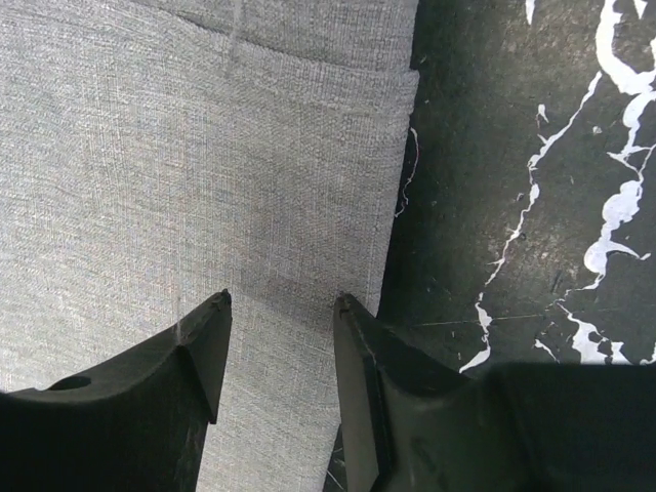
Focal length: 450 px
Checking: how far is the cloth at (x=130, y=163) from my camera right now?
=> 0.16 m
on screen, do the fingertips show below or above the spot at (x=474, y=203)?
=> below
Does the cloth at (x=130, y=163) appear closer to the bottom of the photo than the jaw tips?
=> no
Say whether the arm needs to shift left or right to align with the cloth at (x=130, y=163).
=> left
